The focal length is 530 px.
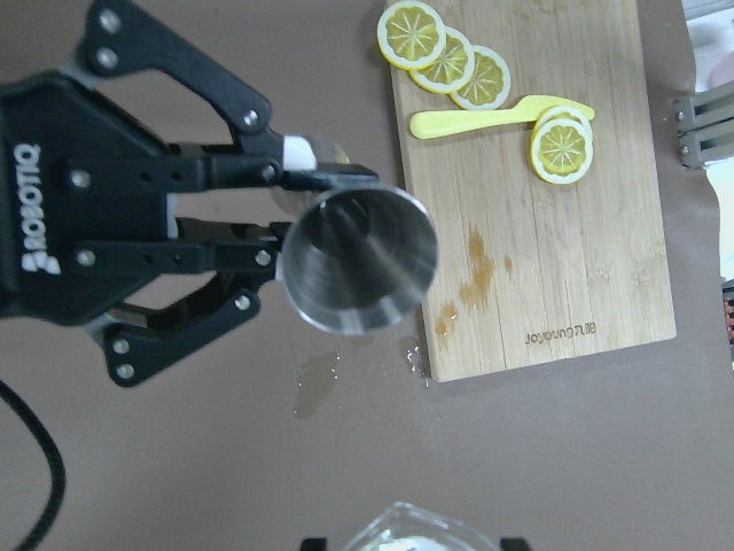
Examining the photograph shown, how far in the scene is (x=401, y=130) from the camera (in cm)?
45.2

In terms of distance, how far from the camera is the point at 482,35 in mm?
459

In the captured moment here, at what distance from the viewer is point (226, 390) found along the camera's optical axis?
0.436m

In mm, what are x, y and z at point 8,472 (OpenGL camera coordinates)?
(-275, -152, -404)

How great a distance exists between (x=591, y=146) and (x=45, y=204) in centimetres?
43.7

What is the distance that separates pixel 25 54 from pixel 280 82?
194mm

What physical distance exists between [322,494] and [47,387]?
23.6cm

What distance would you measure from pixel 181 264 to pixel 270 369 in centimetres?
27.4

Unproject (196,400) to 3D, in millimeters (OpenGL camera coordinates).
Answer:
(-140, -103, -432)

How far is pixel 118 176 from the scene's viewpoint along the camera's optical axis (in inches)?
6.53

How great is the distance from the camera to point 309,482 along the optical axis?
45.0 centimetres

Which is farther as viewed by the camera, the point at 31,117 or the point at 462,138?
the point at 462,138

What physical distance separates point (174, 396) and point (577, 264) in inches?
14.34

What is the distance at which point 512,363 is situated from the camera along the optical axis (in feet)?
1.531

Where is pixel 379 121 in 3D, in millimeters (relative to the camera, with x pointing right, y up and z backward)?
(9, 132, -460)

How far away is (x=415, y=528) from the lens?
0.466 meters

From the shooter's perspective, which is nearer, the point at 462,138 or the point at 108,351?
the point at 108,351

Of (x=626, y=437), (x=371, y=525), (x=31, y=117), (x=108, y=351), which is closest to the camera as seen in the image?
(x=31, y=117)

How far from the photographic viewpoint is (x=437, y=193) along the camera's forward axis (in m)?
0.453

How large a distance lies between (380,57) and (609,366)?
0.354m

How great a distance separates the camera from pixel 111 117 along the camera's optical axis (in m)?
0.162

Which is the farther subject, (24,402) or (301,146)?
(24,402)

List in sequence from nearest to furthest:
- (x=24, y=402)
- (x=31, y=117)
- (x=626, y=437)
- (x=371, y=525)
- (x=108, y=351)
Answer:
1. (x=31, y=117)
2. (x=108, y=351)
3. (x=24, y=402)
4. (x=371, y=525)
5. (x=626, y=437)
